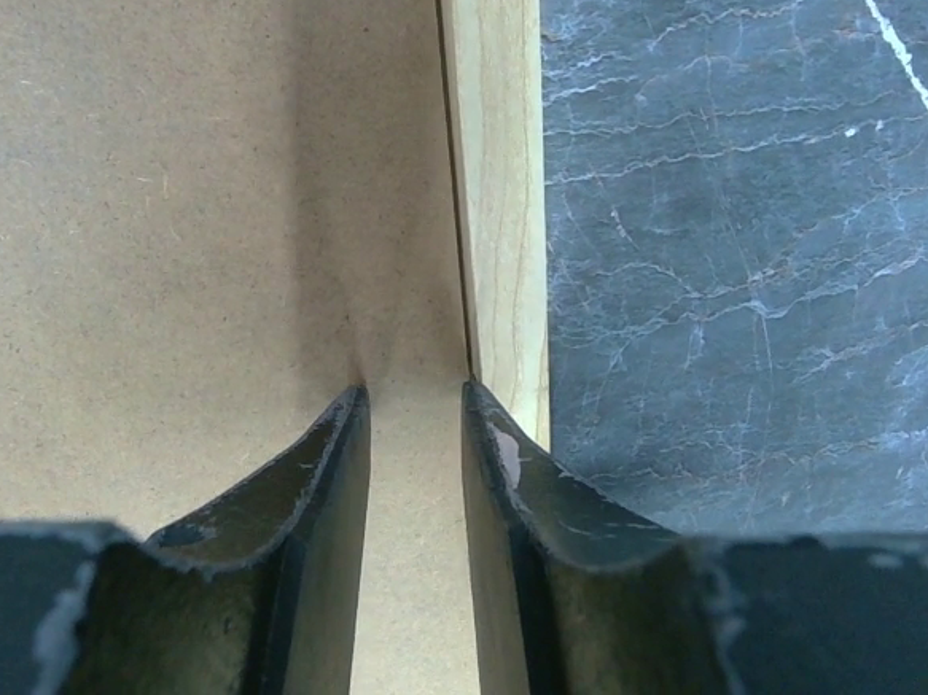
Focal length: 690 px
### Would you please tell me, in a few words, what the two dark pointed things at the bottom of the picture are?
Gripper fingers

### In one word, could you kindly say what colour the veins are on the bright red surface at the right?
White, though the surface is blue-grey rather than red.

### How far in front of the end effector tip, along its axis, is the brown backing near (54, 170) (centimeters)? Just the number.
1.4

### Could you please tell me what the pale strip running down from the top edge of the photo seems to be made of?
Light-coloured wood

